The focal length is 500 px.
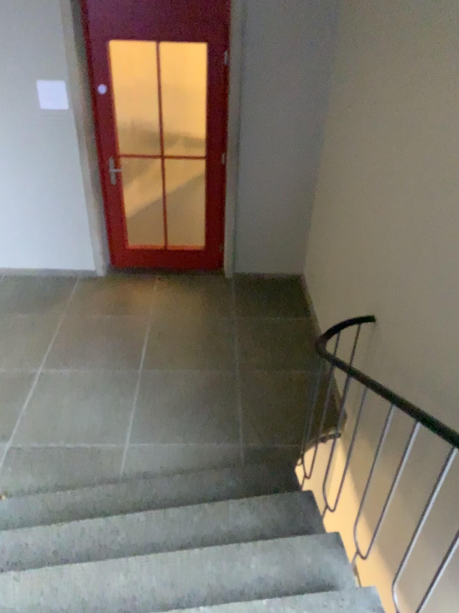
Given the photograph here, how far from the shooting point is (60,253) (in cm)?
465

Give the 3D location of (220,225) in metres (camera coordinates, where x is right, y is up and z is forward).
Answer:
(-0.08, 0.69, 4.65)

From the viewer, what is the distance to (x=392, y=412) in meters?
2.36

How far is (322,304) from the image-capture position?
158 inches

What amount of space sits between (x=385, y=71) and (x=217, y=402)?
90.0 inches

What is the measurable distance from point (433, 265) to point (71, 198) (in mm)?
3261

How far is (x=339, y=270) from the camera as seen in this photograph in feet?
11.6

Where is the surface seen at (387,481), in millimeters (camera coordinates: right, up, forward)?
(793, -905, 2498)

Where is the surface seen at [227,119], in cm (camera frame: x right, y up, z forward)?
(-1, 145, 403)

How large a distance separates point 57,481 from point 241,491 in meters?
1.05

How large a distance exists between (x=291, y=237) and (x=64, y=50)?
7.86 feet

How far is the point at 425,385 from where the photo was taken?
212cm

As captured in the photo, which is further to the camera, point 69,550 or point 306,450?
point 306,450

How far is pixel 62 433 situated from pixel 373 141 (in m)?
2.60

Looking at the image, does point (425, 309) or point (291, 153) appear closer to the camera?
point (425, 309)

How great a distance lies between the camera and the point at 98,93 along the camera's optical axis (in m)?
4.03

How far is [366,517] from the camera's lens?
227 cm

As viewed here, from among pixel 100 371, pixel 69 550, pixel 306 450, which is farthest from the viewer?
pixel 100 371

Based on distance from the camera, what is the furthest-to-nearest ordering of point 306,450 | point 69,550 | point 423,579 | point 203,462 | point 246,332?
point 246,332 → point 203,462 → point 306,450 → point 69,550 → point 423,579

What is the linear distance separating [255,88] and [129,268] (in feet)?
6.65

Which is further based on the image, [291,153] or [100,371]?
[291,153]

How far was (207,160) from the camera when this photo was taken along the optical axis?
4.38 metres

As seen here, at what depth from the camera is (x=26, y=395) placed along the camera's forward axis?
347 cm
